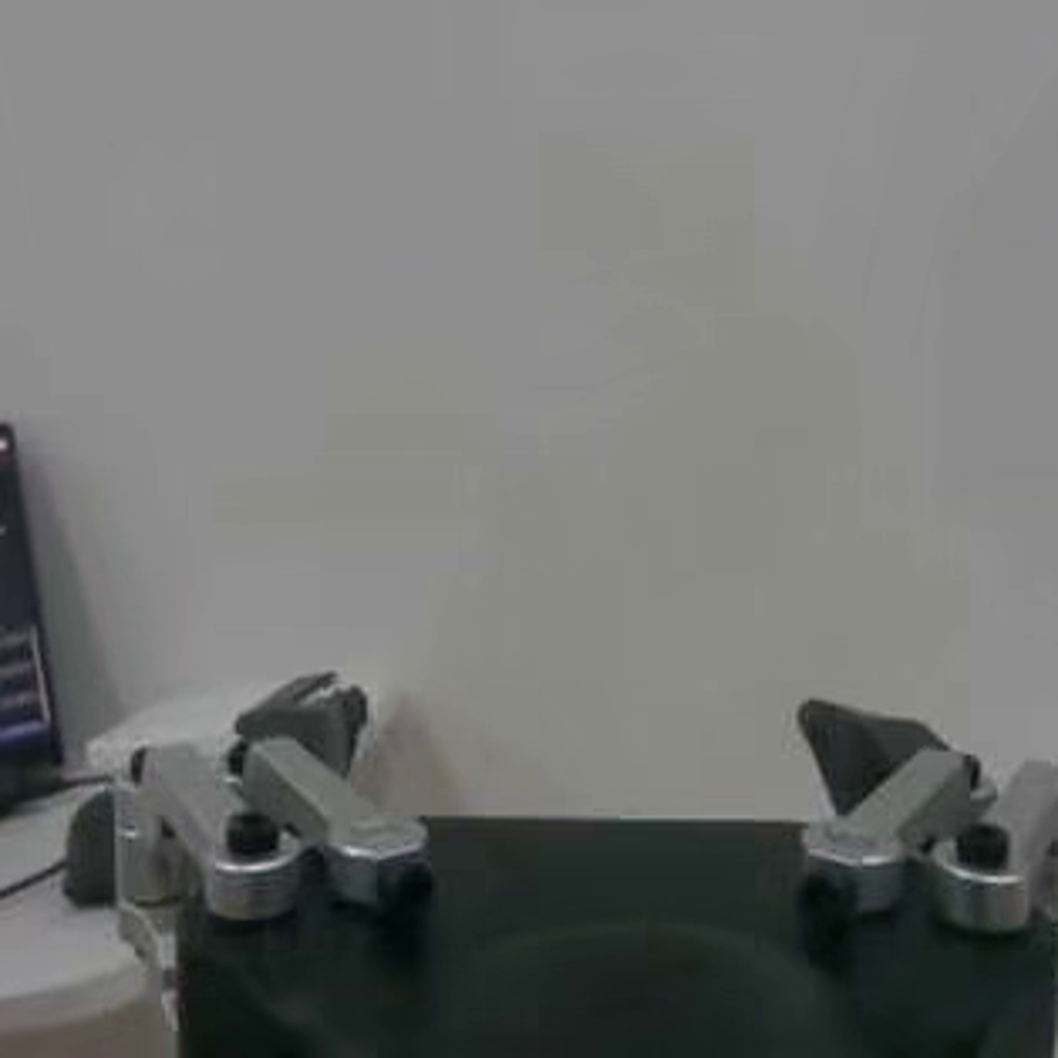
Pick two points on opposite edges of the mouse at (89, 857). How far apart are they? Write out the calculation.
Real span ≈ 5.0 cm
Endpoints: (89, 800), (89, 904)
Span in the image = 904 - 800 = 104 px
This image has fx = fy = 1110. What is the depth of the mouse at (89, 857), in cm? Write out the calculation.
Distance from the camera = focal length * real span / span in the image = 1110 * 5.0 / 104 = 53.4 cm
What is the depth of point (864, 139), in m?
0.683
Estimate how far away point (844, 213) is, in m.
0.690
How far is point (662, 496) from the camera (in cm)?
73.0
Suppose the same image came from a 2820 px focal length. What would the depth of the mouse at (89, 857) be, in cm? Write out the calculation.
Distance from the camera = focal length * real span / span in the image = 2820 * 5.0 / 104 = 135.6 cm
